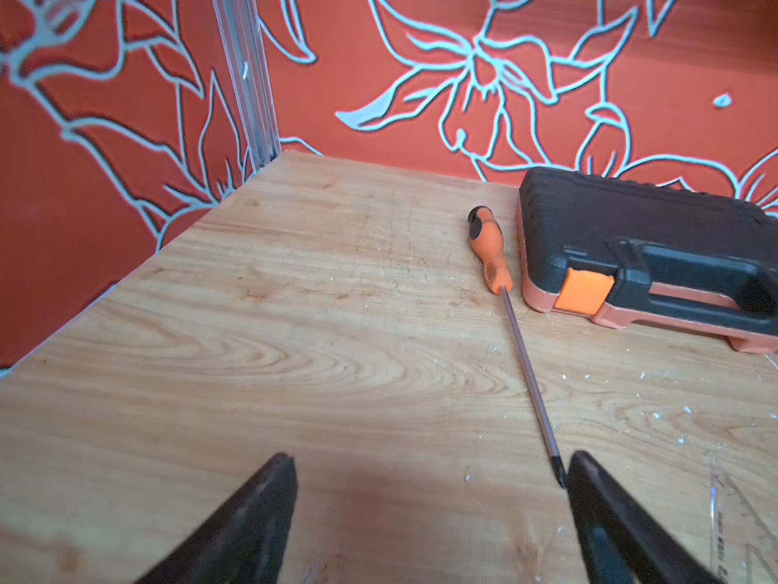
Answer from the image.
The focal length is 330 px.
How far must the jaws travel forward to reach the level of the ruler @ 750,556? Use centimeters.
Answer:
Approximately 2.8 cm.
what's the in-plane offset to the ruler @ 750,556 from the tool tip's line
Use centimeters.
Answer:
I'd say 16.5 cm right and 10.6 cm down.
